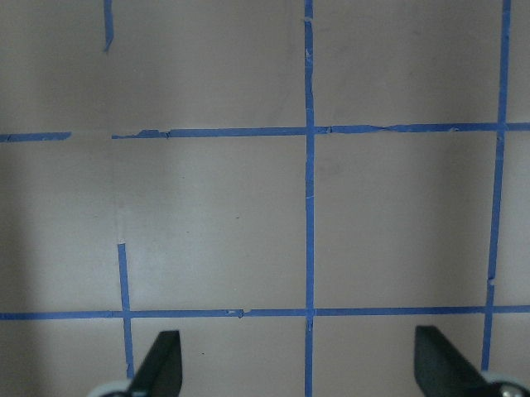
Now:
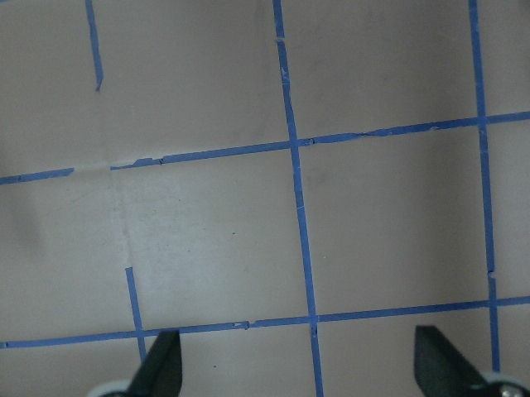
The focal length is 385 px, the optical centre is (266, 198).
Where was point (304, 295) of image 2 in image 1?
[303, 287]
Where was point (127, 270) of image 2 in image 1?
[119, 246]
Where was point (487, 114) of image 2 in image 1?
[507, 121]
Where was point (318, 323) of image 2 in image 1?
[314, 317]
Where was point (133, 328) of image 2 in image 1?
[120, 308]
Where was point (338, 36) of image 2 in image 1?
[368, 23]
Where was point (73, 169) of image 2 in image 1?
[70, 134]
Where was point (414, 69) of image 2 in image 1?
[441, 66]
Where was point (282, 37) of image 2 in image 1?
[310, 17]
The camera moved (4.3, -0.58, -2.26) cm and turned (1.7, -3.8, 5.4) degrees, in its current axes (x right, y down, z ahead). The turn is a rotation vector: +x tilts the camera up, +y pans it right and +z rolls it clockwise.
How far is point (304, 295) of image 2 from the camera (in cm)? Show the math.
Match in image 1: (303, 287)
Lens distortion: small
Without the rotation = (303, 287) rotated by (-1.7, 3.8, -5.4) degrees = (338, 295)
Shift in x = 338 - 304 = 34 px
Pixels from centre = 338 - 266 = 72 px
Depth = (focal length × move right - pixels from centre × move ahead) / shift = (385 × 4.3 - 72 × (-2.26)) / 34 = (1655.5 - (-162.72)) / 34 = 1818.22 / 34 = 53.5 cm
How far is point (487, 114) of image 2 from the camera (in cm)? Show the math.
Match in image 1: (507, 121)
Lens distortion: small
Without the rotation = (507, 121) rotated by (-1.7, 3.8, -5.4) degrees = (534, 105)
Shift in x = 534 - 487 = 47 px
Pixels from centre = 534 - 266 = 268 px
Depth = (focal length × move right - pixels from centre × move ahead) / shift = (385 × 4.3 - 268 × (-2.26)) / 47 = (1655.5 - (-605.68)) / 47 = 2261.18 / 47 = 48.1 cm
